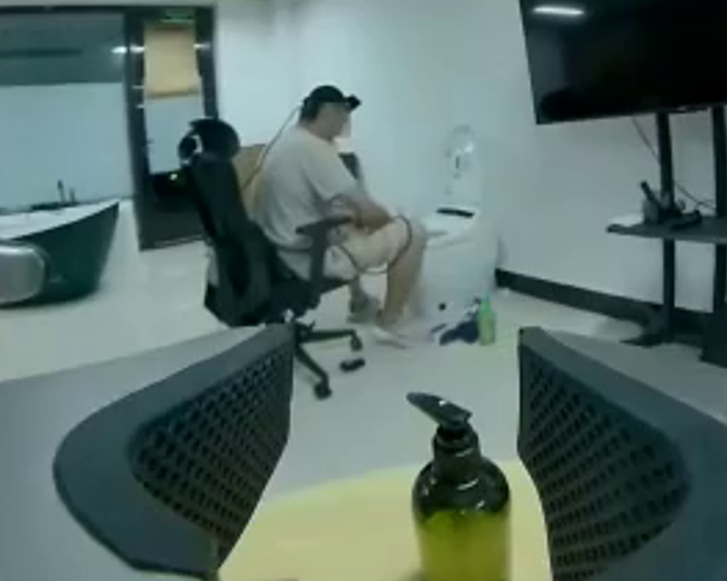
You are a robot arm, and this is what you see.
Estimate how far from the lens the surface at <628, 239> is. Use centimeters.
219.4cm or so.
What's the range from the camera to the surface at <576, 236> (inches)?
Maybe 98.0in.
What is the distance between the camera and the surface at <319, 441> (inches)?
80.6in from the camera.
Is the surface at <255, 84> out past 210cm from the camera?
yes
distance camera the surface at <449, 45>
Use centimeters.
Somewhere near 279.7cm.
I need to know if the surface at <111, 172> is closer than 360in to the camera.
yes
